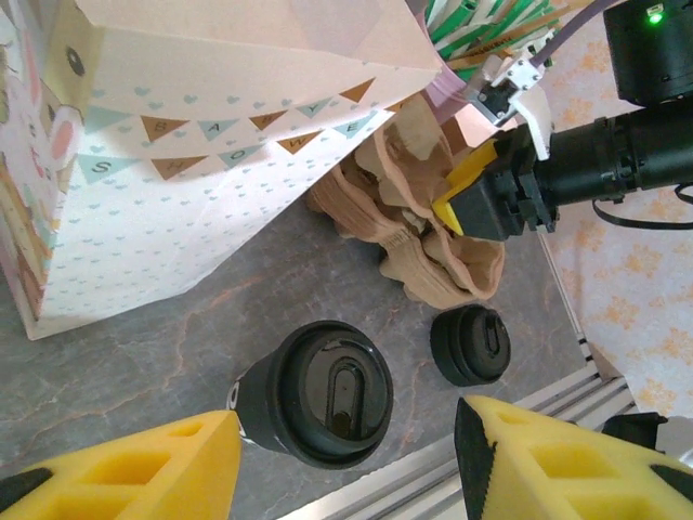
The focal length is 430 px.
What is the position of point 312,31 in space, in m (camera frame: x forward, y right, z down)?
(0.110, -0.007, -0.060)

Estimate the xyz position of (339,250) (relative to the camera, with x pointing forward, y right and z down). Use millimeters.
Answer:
(450, -2, -11)

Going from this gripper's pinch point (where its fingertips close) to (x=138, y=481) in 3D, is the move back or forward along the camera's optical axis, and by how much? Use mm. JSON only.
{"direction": "back", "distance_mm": 22}

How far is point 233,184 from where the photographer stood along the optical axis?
167mm

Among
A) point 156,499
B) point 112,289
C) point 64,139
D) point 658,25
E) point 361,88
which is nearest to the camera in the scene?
point 156,499

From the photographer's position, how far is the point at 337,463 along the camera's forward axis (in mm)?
242

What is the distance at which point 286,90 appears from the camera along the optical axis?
0.117 meters

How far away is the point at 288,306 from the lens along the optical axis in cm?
39.2

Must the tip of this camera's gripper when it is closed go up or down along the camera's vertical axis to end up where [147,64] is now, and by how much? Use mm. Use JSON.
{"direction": "up", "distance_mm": 75}

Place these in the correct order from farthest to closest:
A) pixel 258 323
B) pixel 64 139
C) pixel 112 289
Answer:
1. pixel 258 323
2. pixel 112 289
3. pixel 64 139

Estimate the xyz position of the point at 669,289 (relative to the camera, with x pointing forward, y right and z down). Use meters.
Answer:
(0.668, 0.521, 0.045)

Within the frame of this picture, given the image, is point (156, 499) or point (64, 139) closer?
point (156, 499)

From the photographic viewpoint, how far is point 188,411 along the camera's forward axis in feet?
1.028

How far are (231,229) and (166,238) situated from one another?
3.6 cm

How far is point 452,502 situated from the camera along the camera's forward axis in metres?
0.425

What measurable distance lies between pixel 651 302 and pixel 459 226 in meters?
0.530

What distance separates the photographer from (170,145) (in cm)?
11.9

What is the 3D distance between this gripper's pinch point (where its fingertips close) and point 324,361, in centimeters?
16.2

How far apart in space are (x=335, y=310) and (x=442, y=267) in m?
0.112

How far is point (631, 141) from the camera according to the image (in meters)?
0.284

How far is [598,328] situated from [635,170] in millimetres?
565

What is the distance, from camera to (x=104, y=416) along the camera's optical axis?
0.282 metres

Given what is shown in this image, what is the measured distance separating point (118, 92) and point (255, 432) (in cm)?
24.0

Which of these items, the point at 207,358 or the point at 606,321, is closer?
the point at 207,358

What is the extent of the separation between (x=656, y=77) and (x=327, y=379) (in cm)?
27.4

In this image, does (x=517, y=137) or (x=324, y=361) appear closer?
(x=324, y=361)

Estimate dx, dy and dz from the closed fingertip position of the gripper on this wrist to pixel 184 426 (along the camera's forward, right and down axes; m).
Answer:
(-0.013, -0.031, -0.003)
